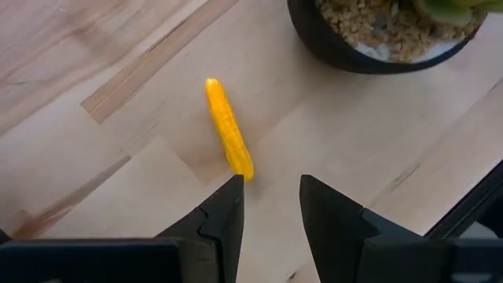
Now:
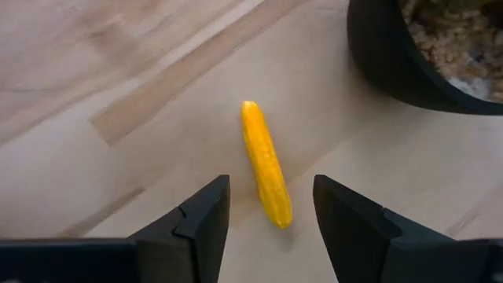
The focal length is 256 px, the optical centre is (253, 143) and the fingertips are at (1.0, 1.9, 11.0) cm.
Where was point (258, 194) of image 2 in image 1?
[225, 155]
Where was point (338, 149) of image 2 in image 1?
[293, 115]
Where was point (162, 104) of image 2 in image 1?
[139, 86]
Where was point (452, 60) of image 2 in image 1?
[356, 31]
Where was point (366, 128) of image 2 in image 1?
[317, 95]
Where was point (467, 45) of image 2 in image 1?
[370, 17]
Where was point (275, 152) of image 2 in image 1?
[235, 120]
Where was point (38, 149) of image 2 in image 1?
[40, 131]
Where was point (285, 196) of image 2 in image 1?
[245, 155]
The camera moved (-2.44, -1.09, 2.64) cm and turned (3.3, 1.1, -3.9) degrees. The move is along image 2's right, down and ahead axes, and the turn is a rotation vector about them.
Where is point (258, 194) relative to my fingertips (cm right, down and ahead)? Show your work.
In image 1: (225, 155)
Lens distortion: small
Without the rotation = (225, 155) rotated by (-3.3, -1.1, 3.9) degrees = (219, 168)
Disparity in x = 219 - 258 = -39 px
Pixels from centre = 219 - 253 = -34 px
Depth = (focal length * move right - pixels from centre * move ahead) / disparity = (256 * (-2.44) - (-34) * 2.64) / (-39) = (-624.64 - (-89.76)) / (-39) = -534.88 / (-39) = 13.7 cm
Right of the camera = (x - centre x) * depth / focal length = (258 - 253) * 13.7 / 256 = 0.3 cm
Down from the camera = (y - centre y) * depth / focal length = (194 - 143) * 13.7 / 256 = 2.7 cm
Offset = (right, down, depth) - fingertips = (0.3, 2.7, 13.7) - (1.0, 1.9, 11.0) = (-0.7, 0.8, 2.7) cm
If I closed now, would that point be between the fingertips? no
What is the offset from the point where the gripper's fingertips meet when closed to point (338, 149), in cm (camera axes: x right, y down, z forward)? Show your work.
In image 1: (293, 115)
Lens distortion: small
Without the rotation = (293, 115) rotated by (-3.3, -1.1, 3.9) degrees = (289, 132)
Disparity in x = 289 - 338 = -49 px
Pixels from centre = 289 - 253 = 36 px
Depth = (focal length * move right - pixels from centre * move ahead) / disparity = (256 * (-2.44) - 36 * 2.64) / (-49) = (-624.64 - 95.04) / (-49) = -719.68 / (-49) = 14.7 cm
Right of the camera = (x - centre x) * depth / focal length = (338 - 253) * 14.7 / 256 = 4.9 cm
Down from the camera = (y - centre y) * depth / focal length = (149 - 143) * 14.7 / 256 = 0.3 cm
Offset = (right, down, depth) - fingertips = (4.9, 0.3, 14.7) - (1.0, 1.9, 11.0) = (3.9, -1.6, 3.7) cm
If I closed now, would that point be between the fingertips? no
